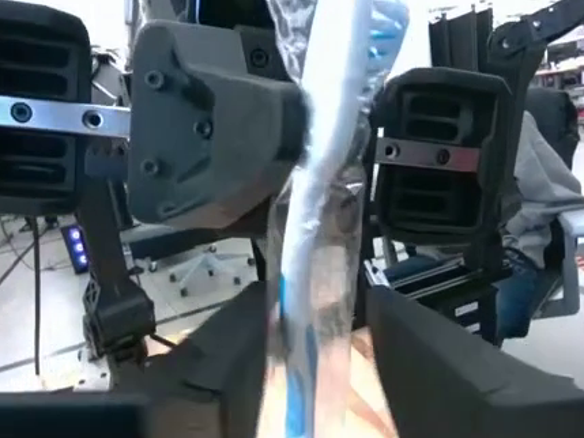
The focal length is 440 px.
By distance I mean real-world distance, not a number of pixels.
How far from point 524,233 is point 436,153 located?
1.226 metres

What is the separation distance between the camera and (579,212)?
1.268 meters

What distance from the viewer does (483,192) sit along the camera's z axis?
18.5 cm

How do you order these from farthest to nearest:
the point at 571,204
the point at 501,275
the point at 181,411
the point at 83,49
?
the point at 571,204 > the point at 501,275 > the point at 83,49 > the point at 181,411

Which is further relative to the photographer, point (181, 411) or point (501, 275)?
point (501, 275)

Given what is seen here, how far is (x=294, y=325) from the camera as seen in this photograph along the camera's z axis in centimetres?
10.0

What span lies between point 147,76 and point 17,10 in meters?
0.048

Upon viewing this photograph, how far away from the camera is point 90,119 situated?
14.6 centimetres

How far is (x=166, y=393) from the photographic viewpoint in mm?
56

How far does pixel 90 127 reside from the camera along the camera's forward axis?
14.6 cm

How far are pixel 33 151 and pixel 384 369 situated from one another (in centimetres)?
13.1

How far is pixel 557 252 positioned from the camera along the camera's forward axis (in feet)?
4.161

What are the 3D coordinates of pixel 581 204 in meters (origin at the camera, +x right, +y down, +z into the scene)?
(0.825, -0.041, 1.273)

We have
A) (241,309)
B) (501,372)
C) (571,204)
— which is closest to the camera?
(501,372)

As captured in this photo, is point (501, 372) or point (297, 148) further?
point (297, 148)

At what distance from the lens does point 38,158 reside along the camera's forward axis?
14.6 cm

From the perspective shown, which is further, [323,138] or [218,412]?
[323,138]

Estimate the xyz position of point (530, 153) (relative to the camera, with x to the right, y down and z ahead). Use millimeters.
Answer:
(661, -183, 1242)

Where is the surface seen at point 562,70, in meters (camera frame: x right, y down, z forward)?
(2.651, -1.461, 4.385)

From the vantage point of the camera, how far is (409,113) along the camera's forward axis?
179 millimetres

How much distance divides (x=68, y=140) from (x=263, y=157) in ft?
0.266

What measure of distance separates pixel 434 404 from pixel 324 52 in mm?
74
